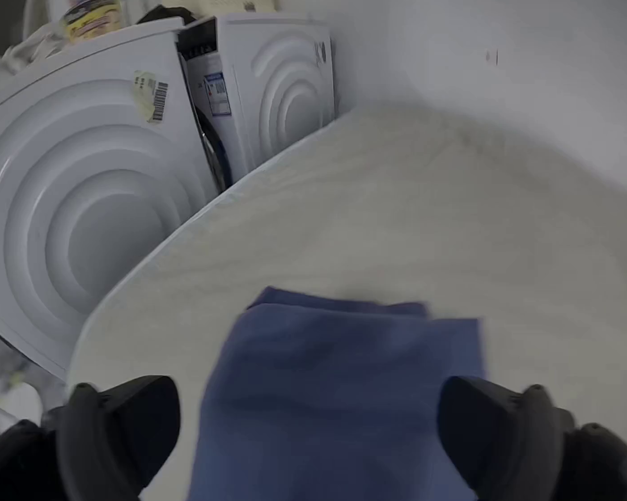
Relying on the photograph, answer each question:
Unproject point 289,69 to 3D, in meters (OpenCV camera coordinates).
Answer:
(-0.068, -0.546, 0.643)

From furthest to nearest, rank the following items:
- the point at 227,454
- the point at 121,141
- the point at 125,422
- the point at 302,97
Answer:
the point at 302,97, the point at 121,141, the point at 227,454, the point at 125,422

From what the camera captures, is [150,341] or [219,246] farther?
[219,246]

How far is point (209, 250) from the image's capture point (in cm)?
32.4

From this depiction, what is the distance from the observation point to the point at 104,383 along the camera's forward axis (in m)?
0.191

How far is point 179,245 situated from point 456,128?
82.9 centimetres

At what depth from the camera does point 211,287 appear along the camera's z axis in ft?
0.916

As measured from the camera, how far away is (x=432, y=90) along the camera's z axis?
811 millimetres

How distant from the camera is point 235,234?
1.122 ft

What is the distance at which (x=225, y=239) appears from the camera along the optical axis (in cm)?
33.7

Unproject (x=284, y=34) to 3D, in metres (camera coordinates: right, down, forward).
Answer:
(-0.079, -0.625, 0.559)

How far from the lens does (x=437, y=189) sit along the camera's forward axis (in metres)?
0.408

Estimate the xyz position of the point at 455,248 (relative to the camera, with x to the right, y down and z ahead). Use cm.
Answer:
(19.0, -0.3, 30.9)

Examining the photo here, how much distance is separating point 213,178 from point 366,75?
807 millimetres

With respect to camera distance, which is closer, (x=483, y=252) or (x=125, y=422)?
(x=125, y=422)

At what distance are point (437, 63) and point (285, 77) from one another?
0.595 metres

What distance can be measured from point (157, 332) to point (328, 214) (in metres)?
0.270

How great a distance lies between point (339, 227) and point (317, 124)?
0.704m

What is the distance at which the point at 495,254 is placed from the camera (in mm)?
300

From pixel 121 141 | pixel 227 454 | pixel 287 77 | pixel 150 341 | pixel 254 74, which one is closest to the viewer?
pixel 227 454

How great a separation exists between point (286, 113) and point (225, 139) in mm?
231

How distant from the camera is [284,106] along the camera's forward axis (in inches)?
27.24

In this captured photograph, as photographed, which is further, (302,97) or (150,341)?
(302,97)
